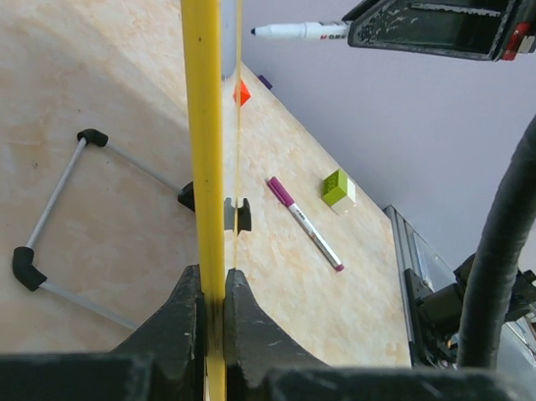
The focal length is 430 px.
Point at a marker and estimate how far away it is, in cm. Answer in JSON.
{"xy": [275, 185], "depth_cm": 52.7}
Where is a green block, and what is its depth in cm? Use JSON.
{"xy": [336, 188], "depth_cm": 62.1}
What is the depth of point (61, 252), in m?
0.261
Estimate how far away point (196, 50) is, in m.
0.077
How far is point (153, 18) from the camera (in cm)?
58.3
